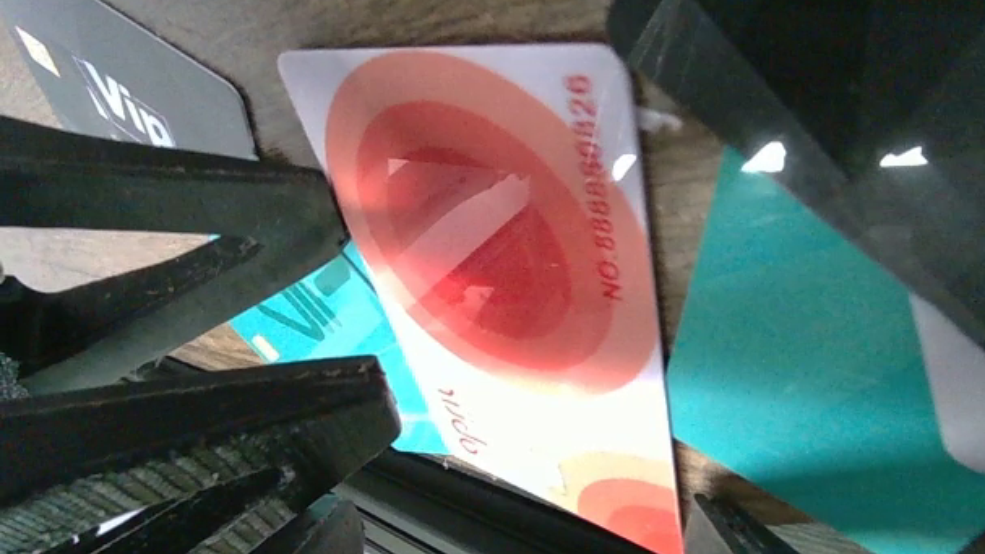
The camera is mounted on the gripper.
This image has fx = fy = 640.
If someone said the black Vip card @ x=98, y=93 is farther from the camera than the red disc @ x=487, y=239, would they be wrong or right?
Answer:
right
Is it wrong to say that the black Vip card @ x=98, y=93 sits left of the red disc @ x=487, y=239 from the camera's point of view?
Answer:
no
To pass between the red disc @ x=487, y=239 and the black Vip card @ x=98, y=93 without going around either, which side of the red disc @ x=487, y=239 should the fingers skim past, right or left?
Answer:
left
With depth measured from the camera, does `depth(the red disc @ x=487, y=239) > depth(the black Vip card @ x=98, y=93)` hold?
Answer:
no
